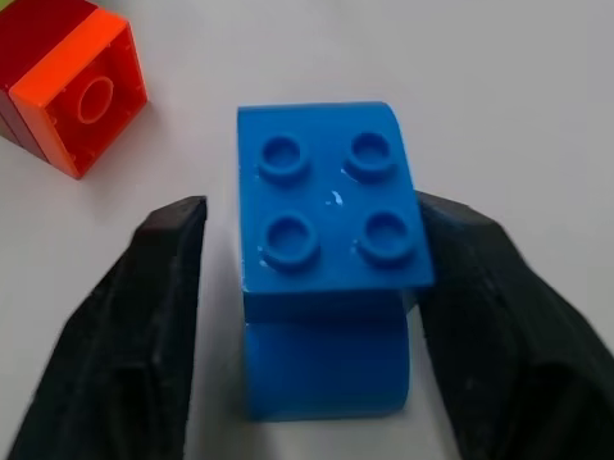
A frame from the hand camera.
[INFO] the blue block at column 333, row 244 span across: 3.0 centimetres
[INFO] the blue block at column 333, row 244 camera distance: 8.2 centimetres
